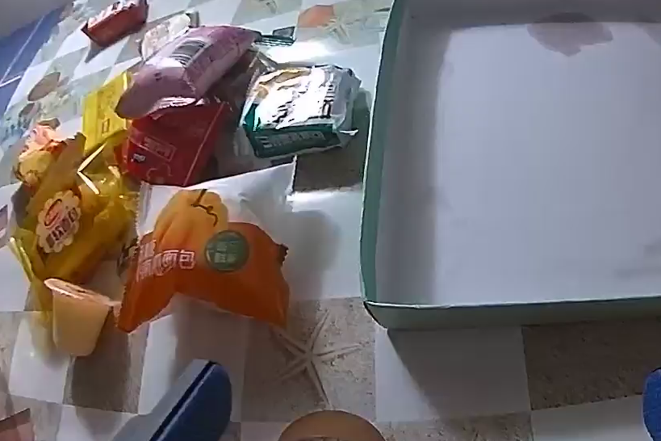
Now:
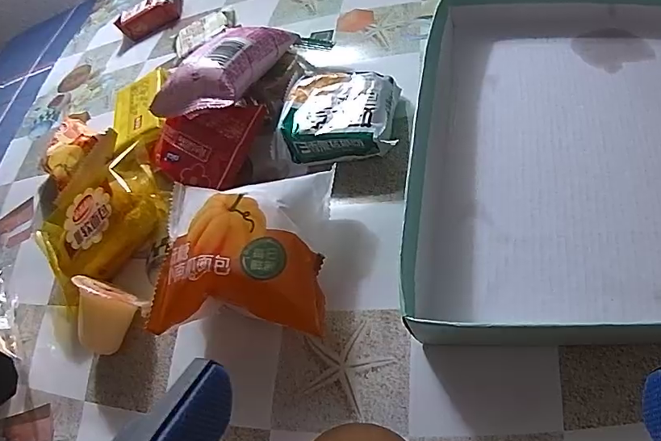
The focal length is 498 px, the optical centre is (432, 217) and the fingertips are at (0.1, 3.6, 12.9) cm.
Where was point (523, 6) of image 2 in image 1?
out of view
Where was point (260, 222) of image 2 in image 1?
[223, 216]
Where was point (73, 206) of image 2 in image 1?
[44, 211]
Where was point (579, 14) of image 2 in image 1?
[536, 0]
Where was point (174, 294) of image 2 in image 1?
[142, 291]
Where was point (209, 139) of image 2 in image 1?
[173, 138]
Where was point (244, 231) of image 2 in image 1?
[207, 225]
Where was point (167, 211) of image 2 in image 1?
[135, 211]
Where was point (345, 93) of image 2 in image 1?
[305, 86]
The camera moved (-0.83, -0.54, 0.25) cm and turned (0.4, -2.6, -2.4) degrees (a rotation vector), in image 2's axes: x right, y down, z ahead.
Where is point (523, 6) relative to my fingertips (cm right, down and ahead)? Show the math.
Same point in image 1: out of view, so can't triangulate
Estimated depth ≈ 30.7 cm
Right of the camera ≈ 6.1 cm
Down from the camera ≈ -14.1 cm
From the fingertips = (right, down, depth) − fingertips = (6.1, -14.1, 30.7) − (0.1, 3.6, 12.9) = (6.0, -17.7, 17.8) cm
Would the fingertips close on that exact spot? no
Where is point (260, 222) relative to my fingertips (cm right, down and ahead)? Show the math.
Same point in image 1: (223, 216)
Lens distortion: too large to triangulate
Estimated depth ≈ 21.9 cm
Right of the camera ≈ -7.9 cm
Down from the camera ≈ 0.2 cm
From the fingertips = (right, down, depth) − fingertips = (-7.9, 0.2, 21.9) − (0.1, 3.6, 12.9) = (-8.0, -3.4, 9.0) cm
Would the fingertips close on that exact spot? no
